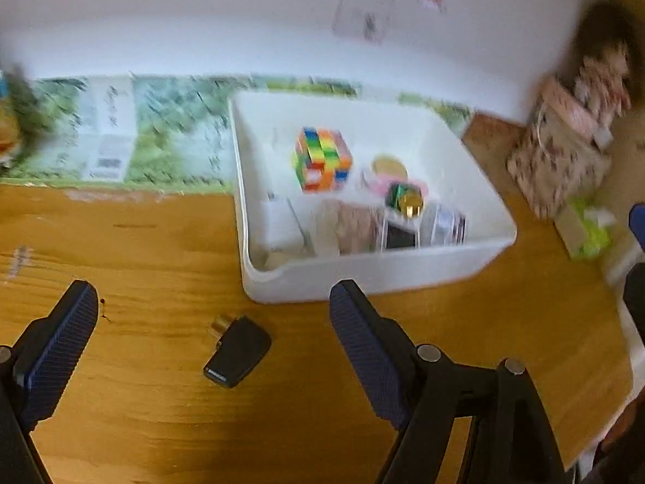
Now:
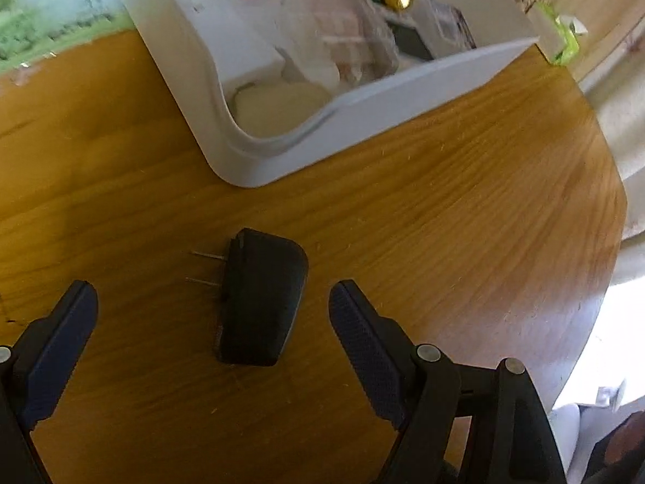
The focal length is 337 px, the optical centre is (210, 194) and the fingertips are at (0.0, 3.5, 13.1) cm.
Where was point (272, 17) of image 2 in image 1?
[311, 212]
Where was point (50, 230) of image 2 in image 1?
[146, 284]
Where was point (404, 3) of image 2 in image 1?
[410, 213]
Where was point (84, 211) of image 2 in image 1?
[169, 282]
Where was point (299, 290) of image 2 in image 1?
[258, 355]
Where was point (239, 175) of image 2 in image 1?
[252, 292]
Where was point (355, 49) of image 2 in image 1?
[356, 242]
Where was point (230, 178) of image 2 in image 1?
[249, 293]
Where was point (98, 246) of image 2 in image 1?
[170, 302]
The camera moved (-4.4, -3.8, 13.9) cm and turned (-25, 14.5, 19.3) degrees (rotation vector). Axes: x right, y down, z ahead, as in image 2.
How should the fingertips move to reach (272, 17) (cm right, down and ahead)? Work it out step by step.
Match in image 1: (311, 212)
Lens distortion: large, but it mostly cancels out here
Without the rotation = (311, 212) rotated by (25, -14.5, -19.3) degrees = (203, 40)
Parallax in x = 203 − 272 = -69 px
Pixels from centre = 203 − 210 = -7 px
Depth = (focal length × move right − pixels from centre × move ahead) / parallax = (337 × (-4.4) − (-7) × 13.9) / (-69) = (-1482.8 − (-97.3)) / (-69) = -1385.5 / (-69) = 20.1 cm
Right of the camera ≈ 4.1 cm
Down from the camera ≈ -11.9 cm
From the fingertips = (right, down, depth) − fingertips = (4.1, -11.9, 20.1) − (0.0, 3.5, 13.1) = (4.1, -15.4, 7.0) cm
Would the fingertips close on that exact spot? no
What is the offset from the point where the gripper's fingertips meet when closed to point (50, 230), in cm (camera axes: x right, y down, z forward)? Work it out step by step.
Match in image 1: (146, 284)
Lens distortion: large, but it mostly cancels out here
Without the rotation = (146, 284) rotated by (25, -14.5, -19.3) degrees = (66, 169)
Parallax in y = 169 − 230 = -61 px
Pixels from centre = 169 − 194 = -25 px
Depth = (focal length × move down − pixels from centre × move ahead) / parallax = (337 × (-3.8) − (-25) × 13.9) / (-61) = (-1280.6 − (-347.5)) / (-61) = -933.1 / (-61) = 15.3 cm
Right of the camera ≈ -7.9 cm
Down from the camera ≈ 1.8 cm
From the fingertips = (right, down, depth) − fingertips = (-7.9, 1.8, 15.3) − (0.0, 3.5, 13.1) = (-7.9, -1.7, 2.2) cm
Would the fingertips close on that exact spot? no
